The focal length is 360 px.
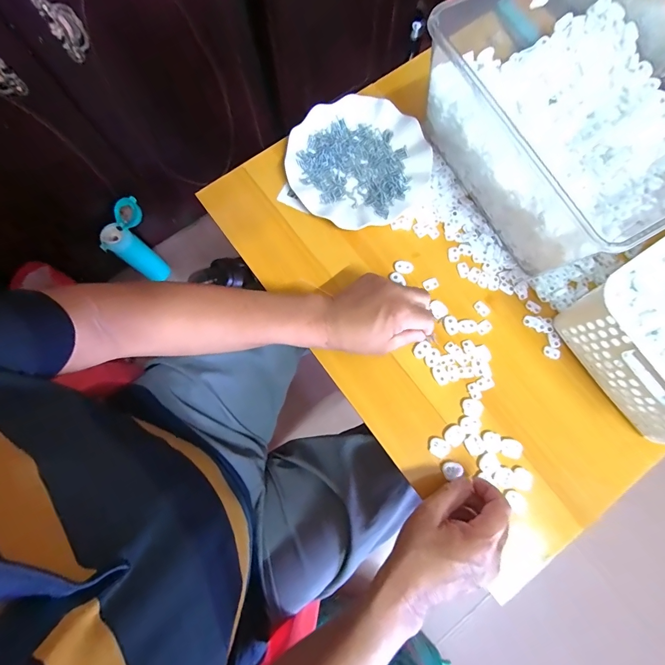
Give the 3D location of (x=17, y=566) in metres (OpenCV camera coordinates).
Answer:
(-0.152, 0.113, 0.172)

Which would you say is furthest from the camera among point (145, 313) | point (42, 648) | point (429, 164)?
point (429, 164)

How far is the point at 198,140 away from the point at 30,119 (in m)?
0.29

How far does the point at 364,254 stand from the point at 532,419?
0.28 m

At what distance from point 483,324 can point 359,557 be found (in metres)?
0.33

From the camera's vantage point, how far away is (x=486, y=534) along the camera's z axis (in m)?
0.32

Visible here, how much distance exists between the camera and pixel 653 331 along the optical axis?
39.4 centimetres

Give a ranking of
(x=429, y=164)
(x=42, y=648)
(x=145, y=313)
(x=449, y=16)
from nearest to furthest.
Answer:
(x=42, y=648) < (x=145, y=313) < (x=449, y=16) < (x=429, y=164)

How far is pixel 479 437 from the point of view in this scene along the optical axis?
40.5 centimetres

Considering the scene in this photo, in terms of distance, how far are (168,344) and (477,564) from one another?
1.157 ft

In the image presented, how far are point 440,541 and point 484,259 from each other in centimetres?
32.3

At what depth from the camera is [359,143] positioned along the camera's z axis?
47.8cm

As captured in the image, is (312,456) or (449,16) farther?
(312,456)

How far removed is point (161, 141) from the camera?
2.419 ft

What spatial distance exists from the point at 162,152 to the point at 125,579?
0.79 metres

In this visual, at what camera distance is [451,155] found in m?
0.46

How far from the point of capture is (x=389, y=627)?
31.3 centimetres

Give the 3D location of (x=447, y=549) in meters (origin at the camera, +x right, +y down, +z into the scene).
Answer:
(0.102, 0.193, 0.316)

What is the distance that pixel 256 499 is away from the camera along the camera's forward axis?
466 millimetres

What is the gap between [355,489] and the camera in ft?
1.45

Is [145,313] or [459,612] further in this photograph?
[459,612]

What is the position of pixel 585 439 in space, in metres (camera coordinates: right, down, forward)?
(0.286, 0.121, 0.403)

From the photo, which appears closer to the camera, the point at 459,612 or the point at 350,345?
the point at 350,345
